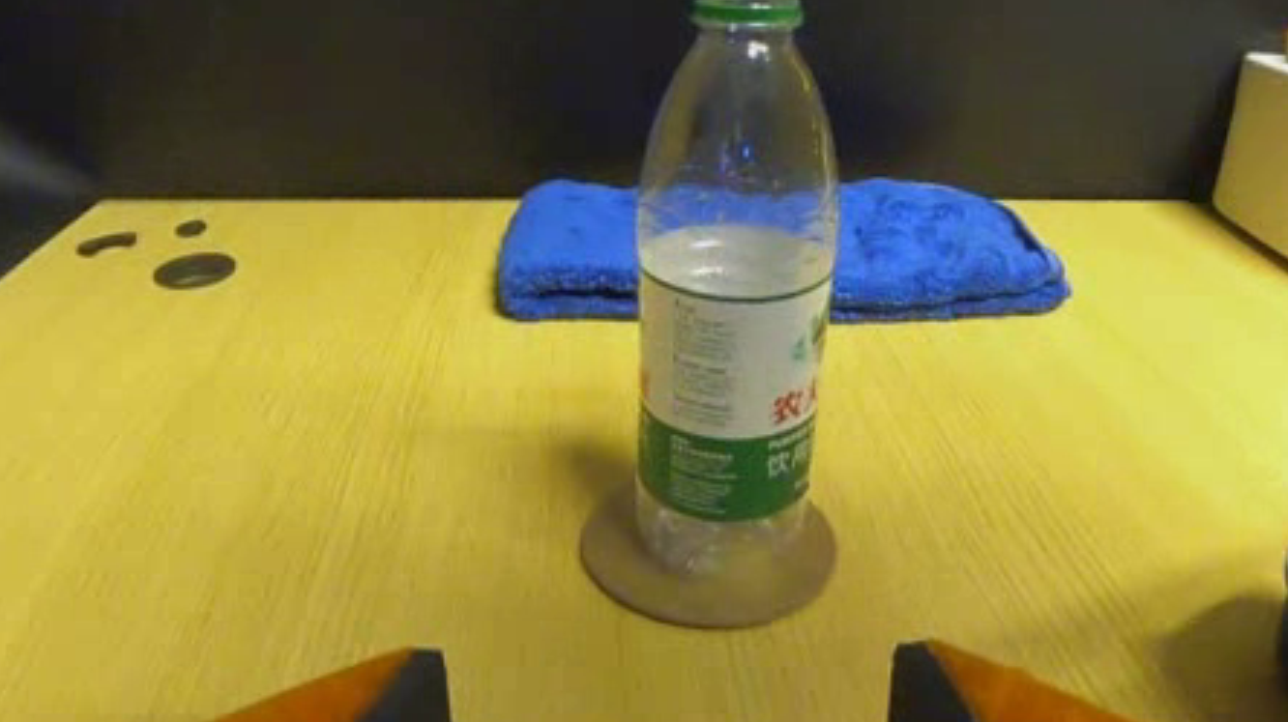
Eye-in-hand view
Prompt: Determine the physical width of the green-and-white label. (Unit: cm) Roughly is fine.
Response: Around 5 cm.

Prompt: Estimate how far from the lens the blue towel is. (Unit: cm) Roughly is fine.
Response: Around 54 cm.

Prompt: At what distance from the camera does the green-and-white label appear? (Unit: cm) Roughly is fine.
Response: Around 26 cm.

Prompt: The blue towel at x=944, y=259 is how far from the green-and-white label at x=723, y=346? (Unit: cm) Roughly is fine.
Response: Around 32 cm.

